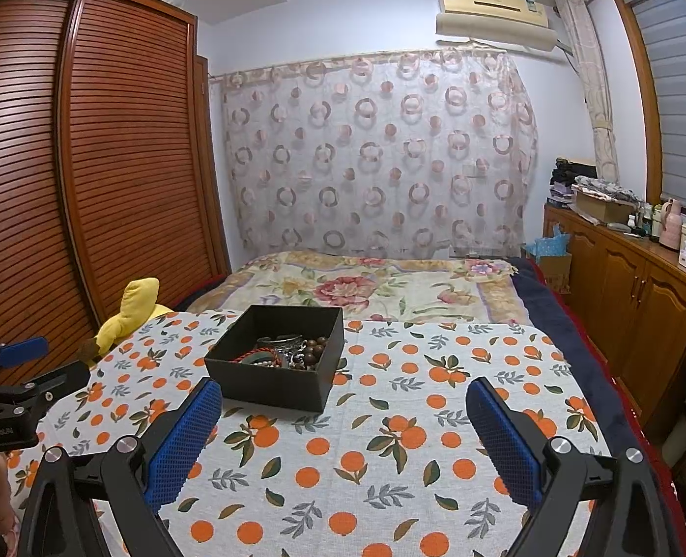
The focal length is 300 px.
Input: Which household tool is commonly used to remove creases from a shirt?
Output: A clothes iron
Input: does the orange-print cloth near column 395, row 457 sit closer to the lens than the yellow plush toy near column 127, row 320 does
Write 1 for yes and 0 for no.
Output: 1
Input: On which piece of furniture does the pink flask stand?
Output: The pink flask stands on the wooden cabinet at the right.
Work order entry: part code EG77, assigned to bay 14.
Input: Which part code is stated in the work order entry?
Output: The part code stated in the entry is EG77.
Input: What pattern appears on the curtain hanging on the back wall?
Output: Rings and dots
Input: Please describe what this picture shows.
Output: The picture shows a bedroom in which robotic grippers extend over a fruit-patterned cloth holding an open dark box of small items, with a bed, a curtain and wooden furniture beyond.
